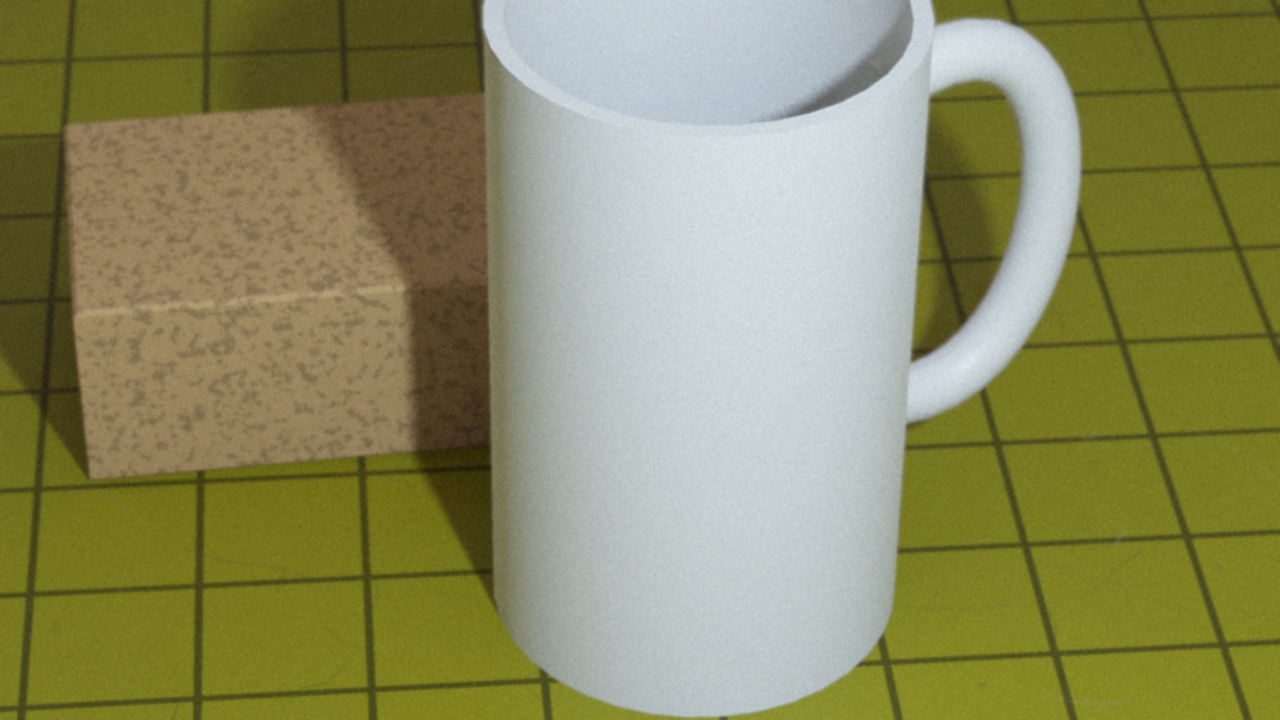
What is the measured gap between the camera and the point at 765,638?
56.5cm

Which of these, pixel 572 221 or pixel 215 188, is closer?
pixel 572 221

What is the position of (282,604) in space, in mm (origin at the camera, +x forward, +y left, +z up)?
(593, 60, -41)

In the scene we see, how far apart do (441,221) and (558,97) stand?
110mm

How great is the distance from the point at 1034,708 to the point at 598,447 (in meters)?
0.088

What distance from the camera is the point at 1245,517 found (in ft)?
2.016

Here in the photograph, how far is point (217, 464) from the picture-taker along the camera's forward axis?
62.1 cm

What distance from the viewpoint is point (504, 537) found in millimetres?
577

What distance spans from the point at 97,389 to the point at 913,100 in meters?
0.163

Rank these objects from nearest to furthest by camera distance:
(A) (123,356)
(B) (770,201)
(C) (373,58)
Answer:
1. (B) (770,201)
2. (A) (123,356)
3. (C) (373,58)

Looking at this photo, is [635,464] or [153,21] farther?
[153,21]

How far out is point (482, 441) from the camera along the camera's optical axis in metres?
0.627

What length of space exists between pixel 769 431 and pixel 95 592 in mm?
128

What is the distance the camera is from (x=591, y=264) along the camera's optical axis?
0.524 metres

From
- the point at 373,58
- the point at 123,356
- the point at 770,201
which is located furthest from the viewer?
the point at 373,58

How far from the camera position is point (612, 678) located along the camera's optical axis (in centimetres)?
57.1

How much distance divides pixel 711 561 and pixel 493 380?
0.046 m

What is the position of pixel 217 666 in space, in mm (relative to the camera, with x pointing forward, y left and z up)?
(581, 69, -50)

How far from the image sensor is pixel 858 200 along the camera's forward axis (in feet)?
1.712

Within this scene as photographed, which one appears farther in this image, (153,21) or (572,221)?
(153,21)

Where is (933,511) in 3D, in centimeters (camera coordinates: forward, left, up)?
(61.5, -5.1, -2.6)

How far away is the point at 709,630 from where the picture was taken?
1.842 ft

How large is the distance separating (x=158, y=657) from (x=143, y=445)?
48mm
